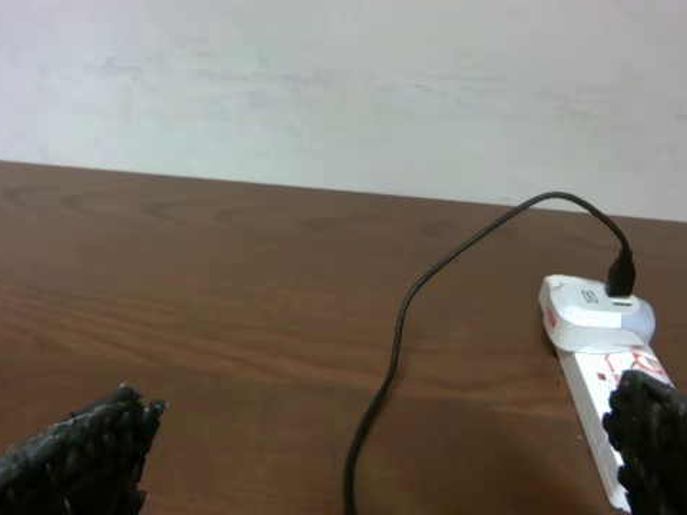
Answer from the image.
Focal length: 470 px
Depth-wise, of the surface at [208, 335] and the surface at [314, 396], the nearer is the surface at [314, 396].
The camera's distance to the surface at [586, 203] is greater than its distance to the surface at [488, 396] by 231 millimetres.
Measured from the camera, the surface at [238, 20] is 542 millimetres away.
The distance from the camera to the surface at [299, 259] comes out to 471 millimetres.
